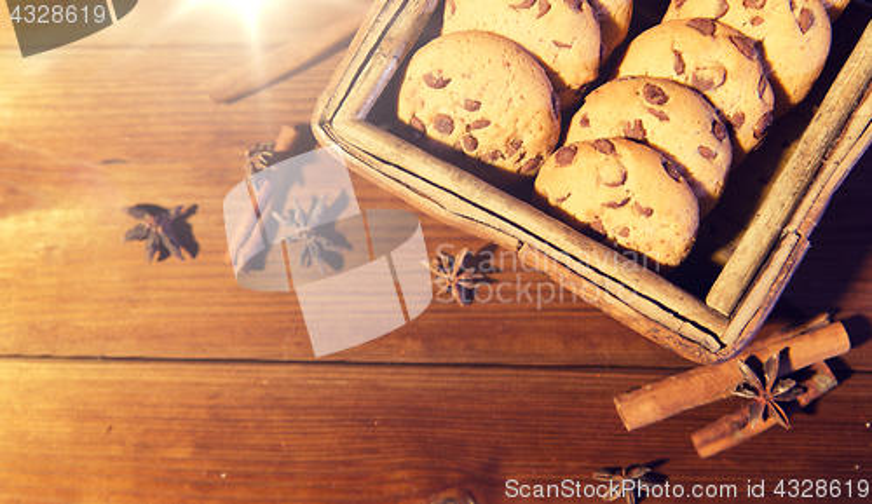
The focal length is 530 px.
Query: How far from the camera would you say the star anise located at (307, 234) is? Answer in a sentence.
Result: In camera coordinates, the star anise located at (307, 234) has a depth of 21.1 cm.
Query: the cinnamon stick located at (726, 375) how wide
Answer in a sentence.
Result: The estimated width of the cinnamon stick located at (726, 375) is 1.1 cm.
Query: What's the distance to the cinnamon stick located at (726, 375) from the camera position? Answer in a sentence.
Result: The distance between the lens and the cinnamon stick located at (726, 375) is 20.6 cm.
Query: If you measured the star anise located at (307, 234) with a tape, what would you get along its longest side? Answer in a sentence.
Result: Measured end to end, the star anise located at (307, 234) is approximately 3.1 cm.
Query: If you measured the cinnamon stick located at (726, 375) with a tape, what would you get along its longest side? Answer in a sentence.
Result: The actual length of the cinnamon stick located at (726, 375) is close to 9.2 cm.
Query: How far do you reckon the cinnamon stick located at (726, 375) is from the star anise located at (307, 234)? Answer in a sentence.
Result: Measured in 3D, the distance from the cinnamon stick located at (726, 375) to the star anise located at (307, 234) is 17.2 cm.
